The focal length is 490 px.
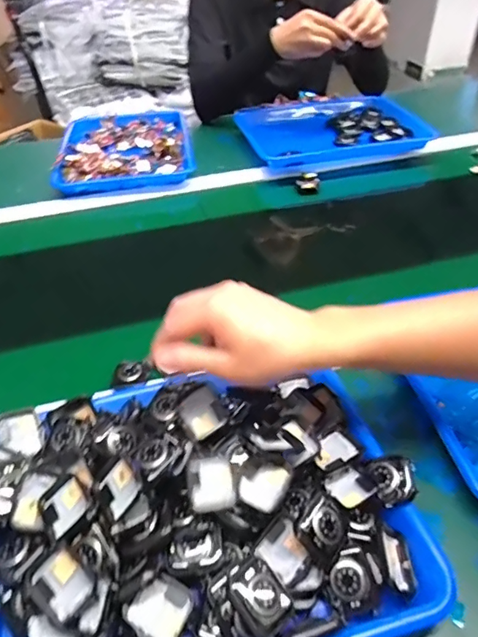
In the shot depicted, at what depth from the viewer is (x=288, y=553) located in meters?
0.367

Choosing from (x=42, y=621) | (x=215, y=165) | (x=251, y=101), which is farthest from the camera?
(x=251, y=101)

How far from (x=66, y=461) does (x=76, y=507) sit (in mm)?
39

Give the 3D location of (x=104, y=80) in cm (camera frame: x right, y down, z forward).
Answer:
(-42.1, -74.2, 147.9)

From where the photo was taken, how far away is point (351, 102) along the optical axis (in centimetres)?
99.9

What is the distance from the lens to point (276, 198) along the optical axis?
0.824 metres

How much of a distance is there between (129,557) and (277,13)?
1.091m

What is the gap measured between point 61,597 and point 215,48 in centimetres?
101.1

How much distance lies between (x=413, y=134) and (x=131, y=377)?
714mm

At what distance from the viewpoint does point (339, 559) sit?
36.7 cm

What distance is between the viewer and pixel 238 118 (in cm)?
95.3

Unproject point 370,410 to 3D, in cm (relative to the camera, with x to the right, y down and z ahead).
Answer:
(12.8, 9.0, 49.1)

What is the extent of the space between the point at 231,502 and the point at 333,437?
4.50 inches

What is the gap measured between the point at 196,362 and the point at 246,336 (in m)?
0.044

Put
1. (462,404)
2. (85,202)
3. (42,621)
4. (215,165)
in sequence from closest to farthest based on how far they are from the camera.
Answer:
(42,621) → (462,404) → (85,202) → (215,165)

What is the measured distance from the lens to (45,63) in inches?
57.76

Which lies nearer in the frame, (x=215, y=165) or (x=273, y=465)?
(x=273, y=465)

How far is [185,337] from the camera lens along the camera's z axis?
373 millimetres

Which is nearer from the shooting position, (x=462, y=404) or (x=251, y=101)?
(x=462, y=404)

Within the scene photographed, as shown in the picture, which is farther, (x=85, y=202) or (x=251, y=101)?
(x=251, y=101)

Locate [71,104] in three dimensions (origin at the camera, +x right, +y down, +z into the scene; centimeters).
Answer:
(-49.1, -62.8, 138.8)

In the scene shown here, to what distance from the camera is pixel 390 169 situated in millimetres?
868

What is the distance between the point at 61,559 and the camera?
13.57 inches
